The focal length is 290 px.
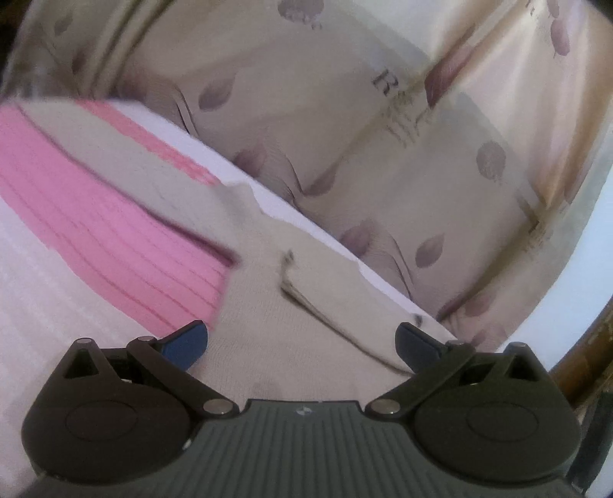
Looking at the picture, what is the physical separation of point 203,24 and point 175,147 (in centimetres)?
24.4

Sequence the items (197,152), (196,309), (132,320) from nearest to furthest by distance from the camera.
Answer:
1. (132,320)
2. (196,309)
3. (197,152)

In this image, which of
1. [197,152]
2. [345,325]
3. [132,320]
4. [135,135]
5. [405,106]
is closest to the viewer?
[132,320]

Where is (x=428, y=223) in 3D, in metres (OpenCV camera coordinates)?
(0.252, -0.059, 0.526)

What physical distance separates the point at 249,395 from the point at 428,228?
1.605 feet

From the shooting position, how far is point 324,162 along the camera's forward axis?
49.3 cm

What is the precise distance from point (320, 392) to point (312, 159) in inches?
15.95

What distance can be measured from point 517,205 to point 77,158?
74.4 cm

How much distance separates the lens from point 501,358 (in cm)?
7.1

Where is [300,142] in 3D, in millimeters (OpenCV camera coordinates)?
(-3, -198, 485)

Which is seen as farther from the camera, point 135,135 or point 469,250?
point 469,250

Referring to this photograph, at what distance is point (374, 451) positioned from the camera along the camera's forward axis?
0.05 m

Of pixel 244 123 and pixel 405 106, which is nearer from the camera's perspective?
pixel 405 106

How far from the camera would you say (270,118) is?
0.47 m

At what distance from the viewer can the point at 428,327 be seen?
479 millimetres

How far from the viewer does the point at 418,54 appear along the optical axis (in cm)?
39.3

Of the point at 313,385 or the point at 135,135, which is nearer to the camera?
the point at 313,385

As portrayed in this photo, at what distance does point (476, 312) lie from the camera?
1.829ft

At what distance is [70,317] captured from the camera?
0.12m

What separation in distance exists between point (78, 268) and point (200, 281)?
3.93 inches

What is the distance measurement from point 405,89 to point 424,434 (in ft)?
1.69

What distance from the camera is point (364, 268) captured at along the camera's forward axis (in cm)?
52.8

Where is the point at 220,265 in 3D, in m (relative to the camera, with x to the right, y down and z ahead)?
(-0.074, 0.011, 0.253)
